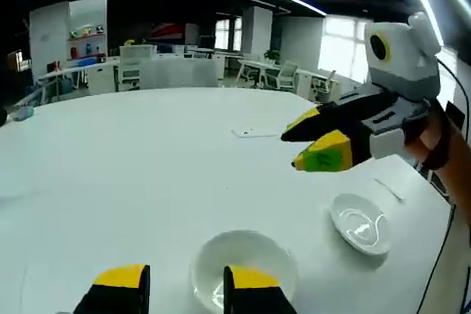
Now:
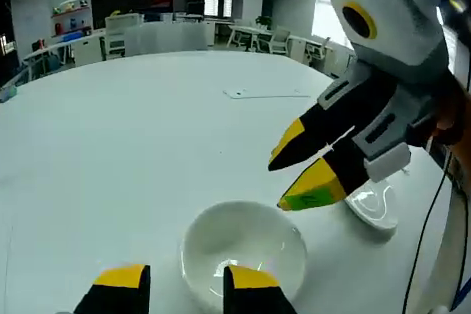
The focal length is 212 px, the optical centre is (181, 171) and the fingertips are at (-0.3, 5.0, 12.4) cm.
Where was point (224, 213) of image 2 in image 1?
[230, 238]
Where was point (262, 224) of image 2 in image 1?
[261, 249]
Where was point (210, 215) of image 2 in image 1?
[219, 240]
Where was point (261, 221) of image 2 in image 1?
[260, 247]
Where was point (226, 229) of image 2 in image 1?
[231, 252]
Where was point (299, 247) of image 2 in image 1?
[293, 272]
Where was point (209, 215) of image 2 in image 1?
[218, 240]
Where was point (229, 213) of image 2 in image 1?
[234, 239]
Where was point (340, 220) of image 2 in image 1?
[333, 249]
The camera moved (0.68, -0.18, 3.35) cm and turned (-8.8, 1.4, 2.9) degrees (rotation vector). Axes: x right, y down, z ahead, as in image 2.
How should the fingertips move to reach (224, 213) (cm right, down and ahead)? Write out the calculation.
In image 1: (230, 238)
Lens distortion: too large to triangulate
Estimated depth ≈ 17.1 cm
Right of the camera ≈ 3.6 cm
Down from the camera ≈ 3.5 cm
Offset = (right, down, depth) - fingertips = (3.6, 3.5, 17.1) - (-0.3, 5.0, 12.4) = (3.9, -1.5, 4.7) cm
Is that point where the fingertips would close? no
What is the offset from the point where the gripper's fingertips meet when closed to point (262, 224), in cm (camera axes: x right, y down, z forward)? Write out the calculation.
In image 1: (261, 249)
Lens distortion: too large to triangulate
Estimated depth ≈ 16.6 cm
Right of the camera ≈ 6.9 cm
Down from the camera ≈ 4.5 cm
Offset = (right, down, depth) - fingertips = (6.9, 4.5, 16.6) - (-0.3, 5.0, 12.4) = (7.2, -0.5, 4.2) cm
Is that point where the fingertips would close? no
